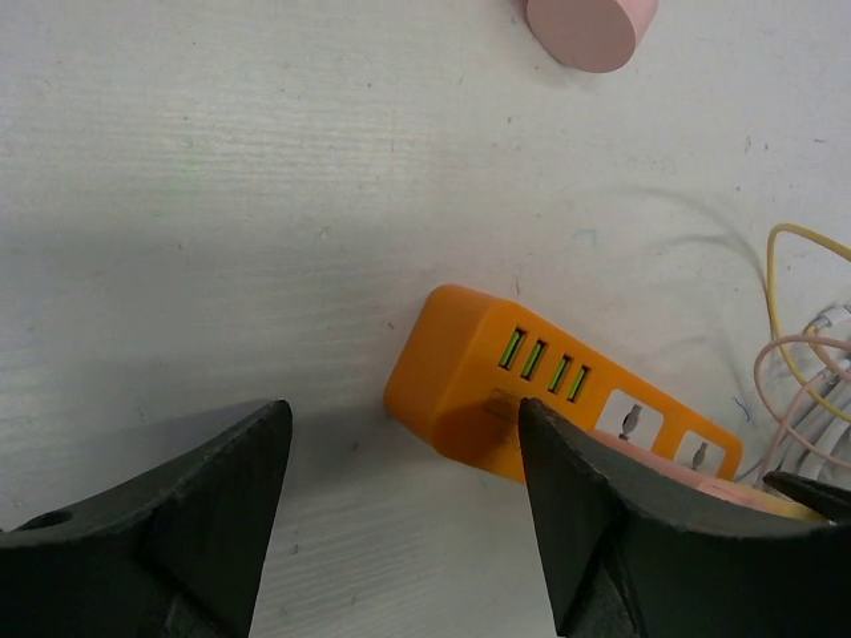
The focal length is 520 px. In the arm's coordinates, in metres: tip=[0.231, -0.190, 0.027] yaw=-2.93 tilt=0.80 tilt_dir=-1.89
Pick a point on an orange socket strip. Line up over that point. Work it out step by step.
Orange socket strip: pixel (480, 352)
Going straight down, the gripper lands at: (396, 402)
Gap right in the image ≈ 0.019 m
Gap up in the image ≈ 0.016 m
Image right, in the arm's axes = (cos(yaw), sin(yaw)) = (cos(-2.93), sin(-2.93)) = (-0.978, -0.210)
Image up, in the arm's axes = (-sin(yaw), cos(yaw)) = (0.210, -0.978)
Move = gap right * image right + gap up * image up = 0.019 * (-0.978, -0.210) + 0.016 * (0.210, -0.978) = (-0.015, -0.020) m
Target = tip + move = (0.231, -0.190) + (-0.015, -0.020) = (0.216, -0.210) m
Length of the move = sqrt((-0.015)^2 + (-0.020)^2) = 0.025 m
Already lined up (within 0.02 m)? 0.025 >= 0.02, so no
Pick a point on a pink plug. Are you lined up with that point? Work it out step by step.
Pink plug: pixel (592, 36)
Going straight down, the gripper lands at: (396, 402)
Gap right in the image ≈ 0.062 m
Gap up in the image ≈ 0.109 m
Image right, in the arm's axes = (cos(yaw), sin(yaw)) = (cos(-2.93), sin(-2.93)) = (-0.978, -0.210)
Image up, in the arm's axes = (-sin(yaw), cos(yaw)) = (0.210, -0.978)
Move = gap right * image right + gap up * image up = 0.062 * (-0.978, -0.210) + 0.109 * (0.210, -0.978) = (-0.038, -0.120) m
Target = tip + move = (0.231, -0.190) + (-0.038, -0.120) = (0.193, -0.310) m
Length of the move = sqrt((-0.038)^2 + (-0.120)^2) = 0.126 m
Lined up (within 0.02 m)? 0.126 >= 0.02, so no
